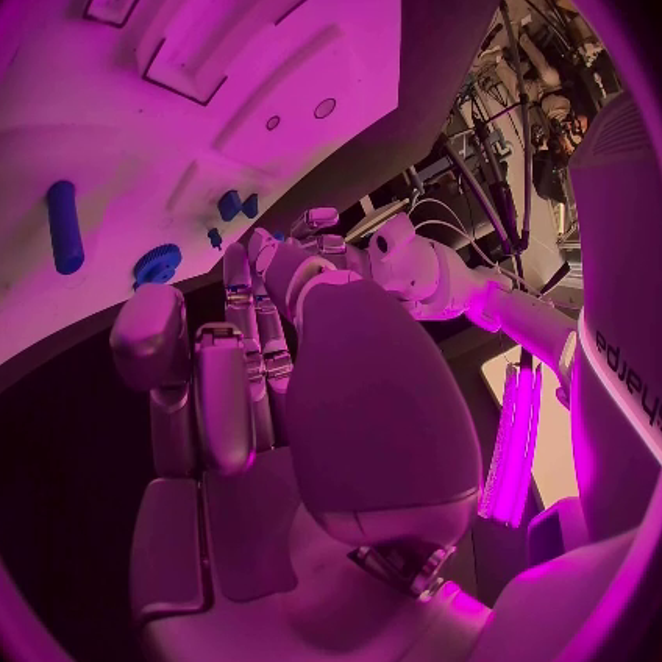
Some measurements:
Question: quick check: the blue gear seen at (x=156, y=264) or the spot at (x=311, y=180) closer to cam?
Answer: blue gear seen at (x=156, y=264)

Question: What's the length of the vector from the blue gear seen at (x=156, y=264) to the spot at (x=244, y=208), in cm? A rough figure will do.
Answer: 12

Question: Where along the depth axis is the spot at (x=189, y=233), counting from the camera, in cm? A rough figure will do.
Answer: 20

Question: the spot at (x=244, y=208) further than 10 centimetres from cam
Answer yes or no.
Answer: Yes

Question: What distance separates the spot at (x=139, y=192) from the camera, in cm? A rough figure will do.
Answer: 10

